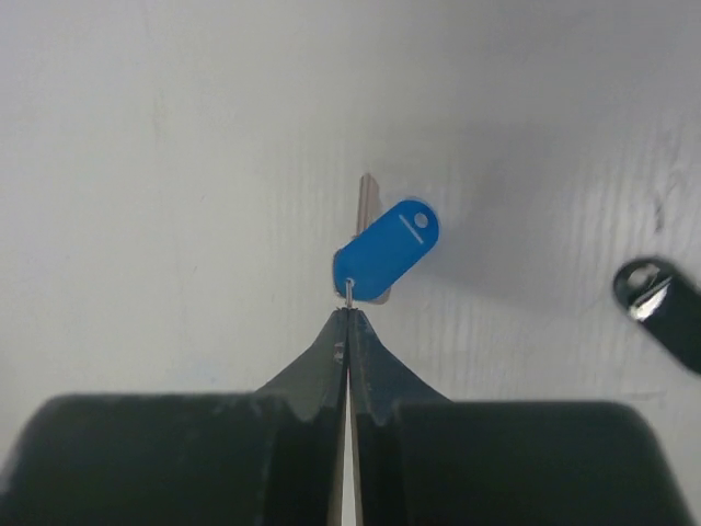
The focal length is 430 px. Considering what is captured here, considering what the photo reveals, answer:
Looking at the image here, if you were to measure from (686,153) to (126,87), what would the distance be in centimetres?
24.5

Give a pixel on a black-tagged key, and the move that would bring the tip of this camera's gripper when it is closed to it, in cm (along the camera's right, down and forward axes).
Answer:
(661, 296), offset (10.9, -0.8, -0.3)

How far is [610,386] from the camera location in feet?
0.538

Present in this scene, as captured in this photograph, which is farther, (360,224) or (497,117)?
(360,224)

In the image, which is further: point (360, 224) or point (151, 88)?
point (151, 88)

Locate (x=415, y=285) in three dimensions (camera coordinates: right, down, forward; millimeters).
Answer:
(28, 7, 185)

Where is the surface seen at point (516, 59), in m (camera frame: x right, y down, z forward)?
(0.058, -0.073, 0.149)

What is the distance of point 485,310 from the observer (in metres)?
0.176

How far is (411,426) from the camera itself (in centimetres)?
3.2

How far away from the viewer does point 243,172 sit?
20.4 cm

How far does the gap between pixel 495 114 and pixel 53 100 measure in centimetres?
24.1

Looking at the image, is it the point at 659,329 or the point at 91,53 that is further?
the point at 91,53

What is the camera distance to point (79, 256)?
10.49 inches

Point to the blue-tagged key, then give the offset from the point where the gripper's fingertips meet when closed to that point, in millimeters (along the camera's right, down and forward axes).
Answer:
[386, 250], offset (13, -24, 0)

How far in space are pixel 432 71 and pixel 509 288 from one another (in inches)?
3.50

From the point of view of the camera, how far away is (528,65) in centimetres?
14.8

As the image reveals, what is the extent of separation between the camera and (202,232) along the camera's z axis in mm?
223

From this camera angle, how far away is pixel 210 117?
203 mm
